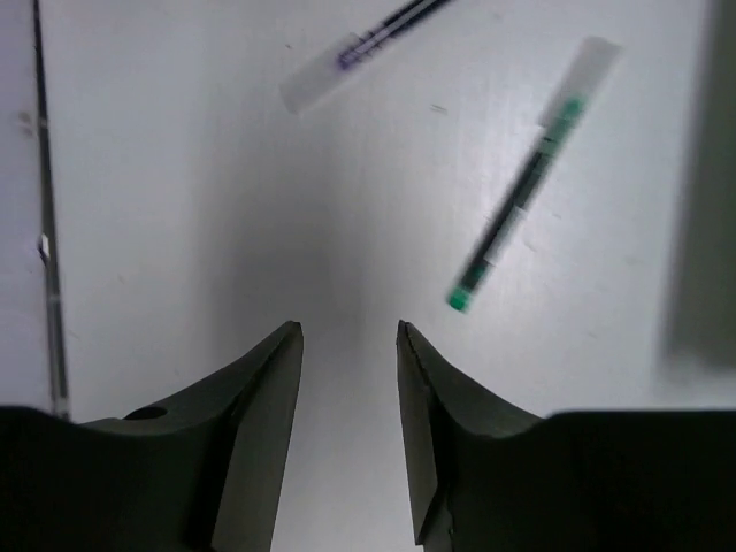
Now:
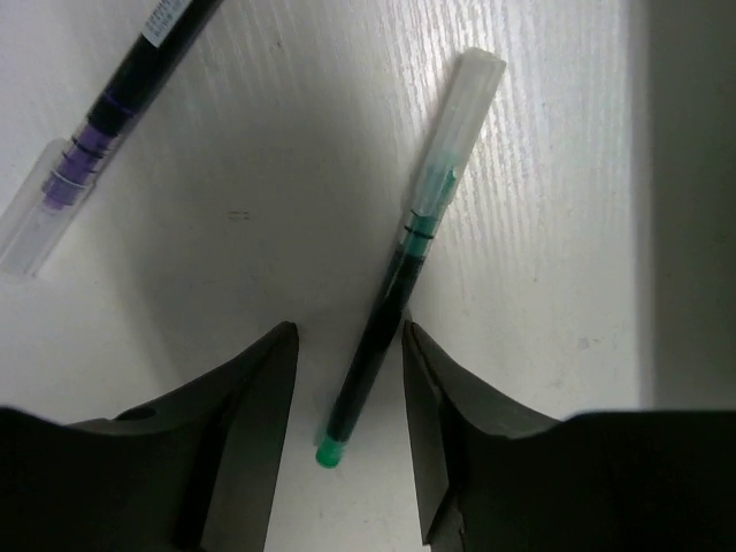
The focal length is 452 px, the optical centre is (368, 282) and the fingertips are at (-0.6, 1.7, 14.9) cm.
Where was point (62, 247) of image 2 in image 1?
[330, 96]
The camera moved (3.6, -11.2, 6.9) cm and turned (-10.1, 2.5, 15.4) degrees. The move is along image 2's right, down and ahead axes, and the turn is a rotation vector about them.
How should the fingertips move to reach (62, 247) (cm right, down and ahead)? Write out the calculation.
Match in image 1: (330, 96)
Lens distortion: small
Corrected for the turn = (330, 96) rotated by (10.1, -2.5, -15.4) degrees = (241, 16)
Shift in y = 16 − 247 = -231 px
Pixels from centre = 16 − 282 = -266 px
Depth = (focal length × move down − pixels from centre × move ahead) ÷ shift = (452 × (-11.2) − (-266) × 6.9) ÷ (-231) = (-5062.4 − (-1835.4)) ÷ (-231) = -3227 ÷ (-231) = 14.0 cm
Right of the camera = (x − centre x) × depth ÷ focal length = (62 − 368) × 14.0 ÷ 452 = -9.5 cm
Down from the camera = (y − centre y) × depth ÷ focal length = (247 − 282) × 14.0 ÷ 452 = -1.1 cm
From the fingertips = (right, down, depth) − fingertips = (-9.5, -1.1, 14.0) − (-0.6, 1.7, 14.9) = (-8.9, -2.8, -0.9) cm
Between the fingers? no
